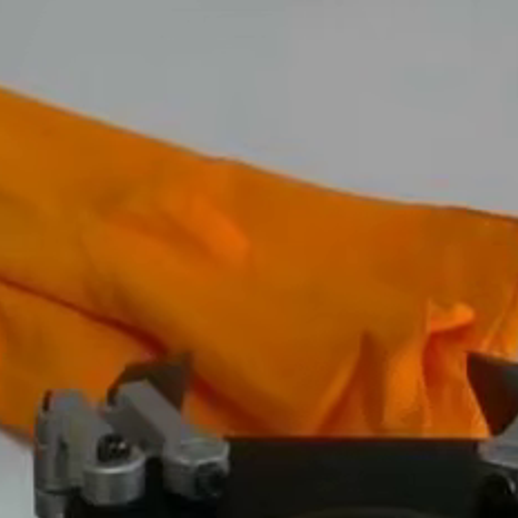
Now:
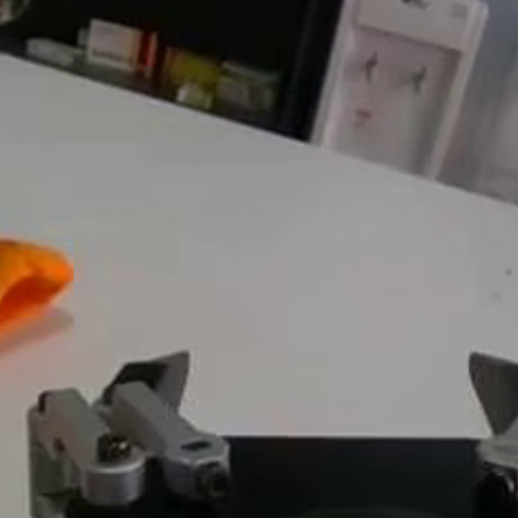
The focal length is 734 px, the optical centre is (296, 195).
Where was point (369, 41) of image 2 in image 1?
out of view
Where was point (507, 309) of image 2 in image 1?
out of view
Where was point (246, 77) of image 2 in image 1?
out of view
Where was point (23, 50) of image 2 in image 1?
out of view
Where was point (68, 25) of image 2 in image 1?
out of view
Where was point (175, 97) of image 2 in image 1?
out of view
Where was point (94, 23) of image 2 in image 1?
out of view
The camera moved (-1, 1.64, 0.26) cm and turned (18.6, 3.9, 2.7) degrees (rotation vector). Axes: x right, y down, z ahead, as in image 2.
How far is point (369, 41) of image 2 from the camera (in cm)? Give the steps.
Match in image 1: out of view, so can't triangulate
Estimated depth ~ 156.1 cm
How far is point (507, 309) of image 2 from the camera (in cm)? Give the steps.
Match in image 1: out of view, so can't triangulate
Estimated depth ~ 48.5 cm
